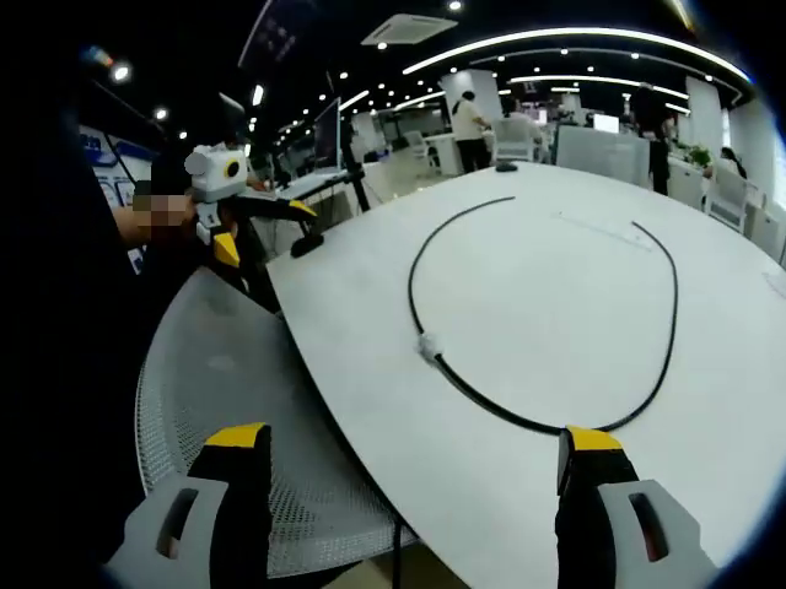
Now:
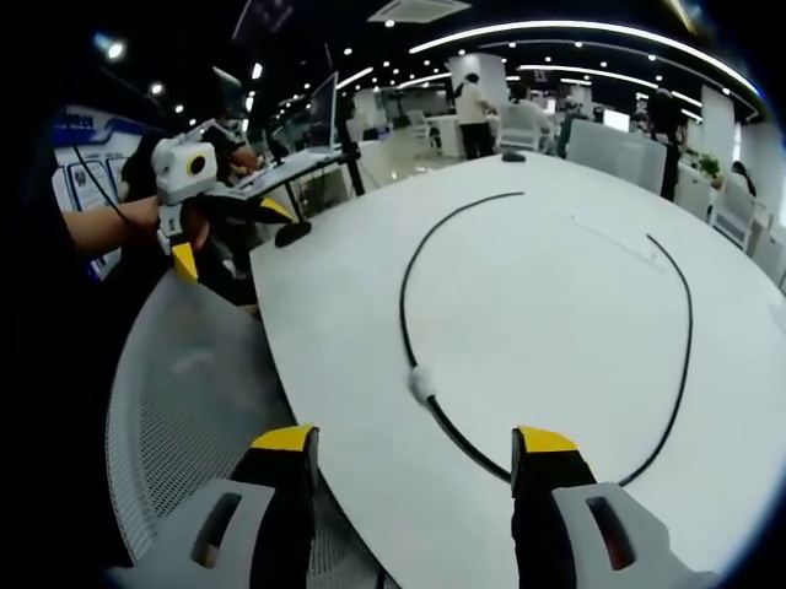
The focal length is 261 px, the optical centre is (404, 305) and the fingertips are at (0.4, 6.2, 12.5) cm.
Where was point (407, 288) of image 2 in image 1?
[414, 281]
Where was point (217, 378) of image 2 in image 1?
[246, 373]
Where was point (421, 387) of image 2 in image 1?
[428, 348]
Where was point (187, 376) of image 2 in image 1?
[216, 370]
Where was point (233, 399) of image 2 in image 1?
[263, 393]
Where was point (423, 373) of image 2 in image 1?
[430, 337]
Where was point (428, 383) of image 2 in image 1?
[435, 344]
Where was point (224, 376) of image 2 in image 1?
[251, 372]
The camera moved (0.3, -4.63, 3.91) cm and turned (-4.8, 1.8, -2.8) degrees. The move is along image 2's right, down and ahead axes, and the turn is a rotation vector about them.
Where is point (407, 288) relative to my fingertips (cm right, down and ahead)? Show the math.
Match in image 1: (414, 281)
Lens distortion: small
Without the rotation = (414, 281) rotated by (4.8, -1.8, 2.8) degrees = (408, 259)
Parallax in y = 259 - 288 = -29 px
Pixels from centre = 259 - 305 = -46 px
Depth = (focal length × move down - pixels from centre × move ahead) / parallax = (261 × (-4.63) - (-46) × 3.91) / (-29) = (-1208.43 - (-179.86)) / (-29) = -1028.57 / (-29) = 35.5 cm
Right of the camera = (x - centre x) × depth / focal length = (407 - 404) × 35.5 / 261 = 0.4 cm
Down from the camera = (y - centre y) × depth / focal length = (288 - 305) × 35.5 / 261 = -2.3 cm
Offset = (right, down, depth) - fingertips = (0.4, -2.3, 35.5) - (0.4, 6.2, 12.5) = (0.0, -8.5, 23.0) cm
Between the fingers? no
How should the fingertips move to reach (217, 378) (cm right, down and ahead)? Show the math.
Match in image 1: (246, 373)
Lens distortion: too large to triangulate
Depth by eye ≈ 24.2 cm
Right of the camera ≈ -22.1 cm
Down from the camera ≈ 8.7 cm
Offset = (right, down, depth) - fingertips = (-22.1, 8.7, 24.2) - (0.4, 6.2, 12.5) = (-22.5, 2.5, 11.7) cm
Between the fingers? no
